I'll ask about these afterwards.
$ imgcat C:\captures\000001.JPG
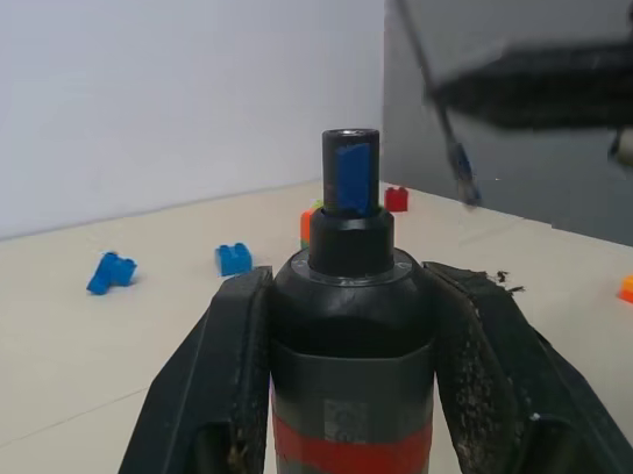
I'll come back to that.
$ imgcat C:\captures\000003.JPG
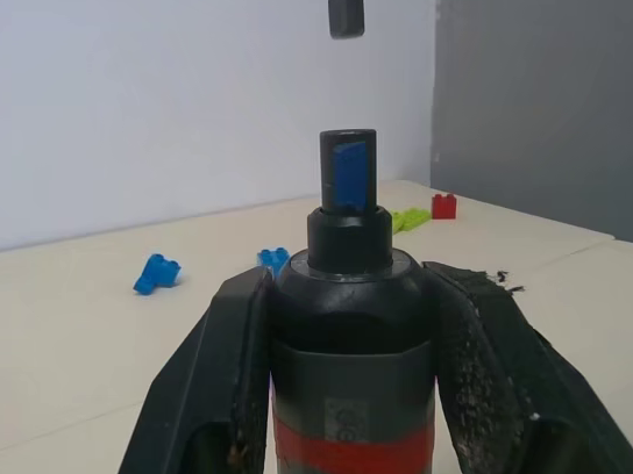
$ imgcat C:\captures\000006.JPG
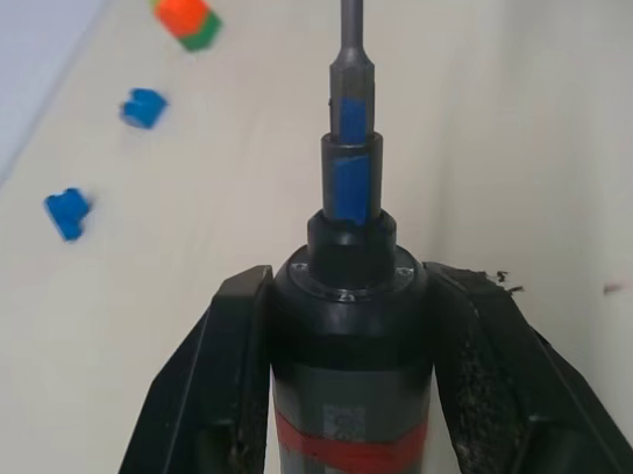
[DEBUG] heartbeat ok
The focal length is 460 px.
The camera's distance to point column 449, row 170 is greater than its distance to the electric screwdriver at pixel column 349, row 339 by 15.8 cm.
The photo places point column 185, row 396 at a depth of 6.2 cm.
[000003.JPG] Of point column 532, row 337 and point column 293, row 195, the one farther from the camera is point column 293, row 195.
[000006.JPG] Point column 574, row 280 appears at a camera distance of 18.4 cm.
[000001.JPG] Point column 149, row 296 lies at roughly 41.0 cm from the camera.
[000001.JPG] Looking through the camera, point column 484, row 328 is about 6.9 cm away.
